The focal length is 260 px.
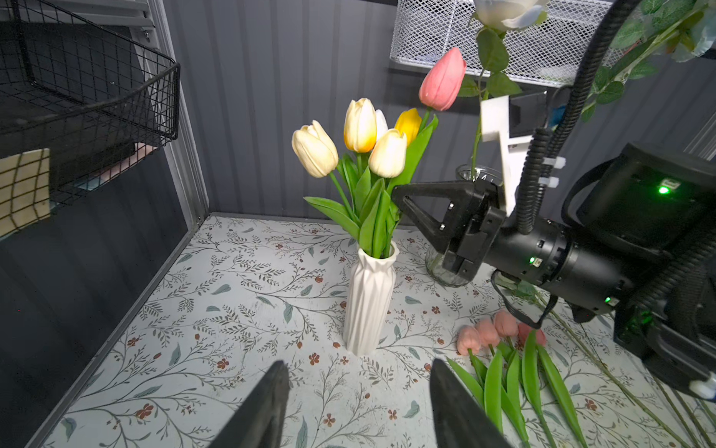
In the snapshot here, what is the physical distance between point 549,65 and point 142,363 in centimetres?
75.9

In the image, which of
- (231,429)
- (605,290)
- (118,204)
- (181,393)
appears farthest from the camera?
(118,204)

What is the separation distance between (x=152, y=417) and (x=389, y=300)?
315 mm

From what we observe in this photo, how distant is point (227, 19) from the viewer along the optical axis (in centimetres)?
45.4

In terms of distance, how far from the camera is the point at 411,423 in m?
0.334

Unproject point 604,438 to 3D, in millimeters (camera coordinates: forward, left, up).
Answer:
(347, -333, -271)

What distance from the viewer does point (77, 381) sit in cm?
32.3

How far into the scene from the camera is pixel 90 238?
380 mm

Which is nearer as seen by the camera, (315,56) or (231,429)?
(231,429)

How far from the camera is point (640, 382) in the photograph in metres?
0.415

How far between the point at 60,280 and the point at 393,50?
60.0 centimetres

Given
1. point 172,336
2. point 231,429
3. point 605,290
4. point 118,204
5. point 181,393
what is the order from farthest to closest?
point 118,204, point 172,336, point 181,393, point 605,290, point 231,429

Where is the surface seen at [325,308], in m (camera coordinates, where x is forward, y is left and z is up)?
(0.454, 0.058, -0.140)

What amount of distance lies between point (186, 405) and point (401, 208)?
0.349 m

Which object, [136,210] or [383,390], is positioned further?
[136,210]

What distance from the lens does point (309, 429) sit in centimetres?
31.6

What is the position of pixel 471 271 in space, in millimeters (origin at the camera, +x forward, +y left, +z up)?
(219, -96, -38)

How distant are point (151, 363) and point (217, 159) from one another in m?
0.398

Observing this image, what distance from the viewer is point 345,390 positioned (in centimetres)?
35.6

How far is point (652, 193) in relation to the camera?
6.41 inches

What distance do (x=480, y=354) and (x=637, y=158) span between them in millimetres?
355

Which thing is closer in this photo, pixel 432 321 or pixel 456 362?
pixel 456 362

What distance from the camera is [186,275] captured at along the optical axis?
47.4 centimetres
